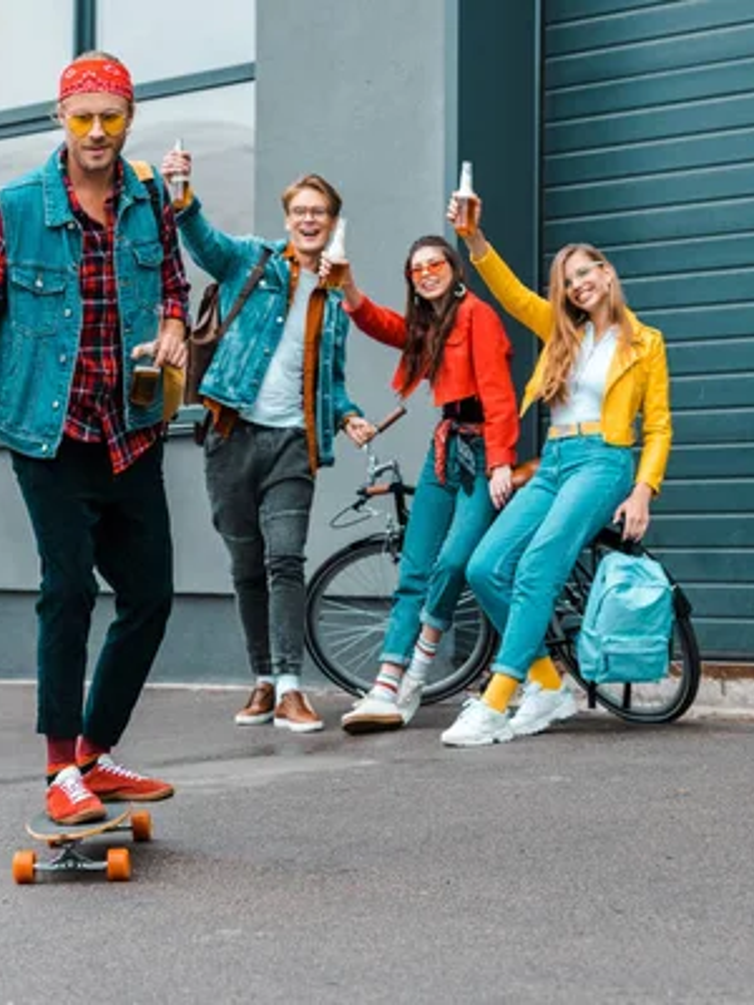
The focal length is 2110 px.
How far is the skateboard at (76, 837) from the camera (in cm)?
543.4
